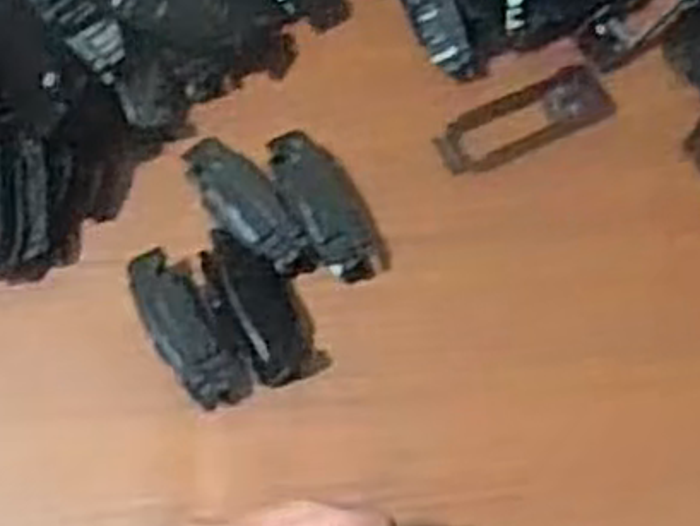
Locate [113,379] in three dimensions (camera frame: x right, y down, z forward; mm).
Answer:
(-72, 35, 379)

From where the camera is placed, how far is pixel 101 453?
14.62 inches

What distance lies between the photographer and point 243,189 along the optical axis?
389mm

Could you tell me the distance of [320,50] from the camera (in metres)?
0.426

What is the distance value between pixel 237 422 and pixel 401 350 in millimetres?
55

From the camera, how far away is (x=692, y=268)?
40.8cm

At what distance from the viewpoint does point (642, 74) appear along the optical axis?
0.426m

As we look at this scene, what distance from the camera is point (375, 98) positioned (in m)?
0.420

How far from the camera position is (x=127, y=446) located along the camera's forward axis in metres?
0.372

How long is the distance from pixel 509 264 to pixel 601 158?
49 mm

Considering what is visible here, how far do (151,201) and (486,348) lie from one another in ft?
0.379

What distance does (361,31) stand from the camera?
429mm

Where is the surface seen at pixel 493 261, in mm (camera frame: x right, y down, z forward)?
(45, -1, 403)

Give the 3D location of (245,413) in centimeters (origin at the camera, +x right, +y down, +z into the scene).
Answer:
(-3.1, 4.5, 37.8)

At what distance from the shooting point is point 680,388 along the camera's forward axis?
398mm

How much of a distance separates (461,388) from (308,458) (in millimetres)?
52

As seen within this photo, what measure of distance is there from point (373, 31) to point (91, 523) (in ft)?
0.613

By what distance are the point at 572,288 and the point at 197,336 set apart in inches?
4.72
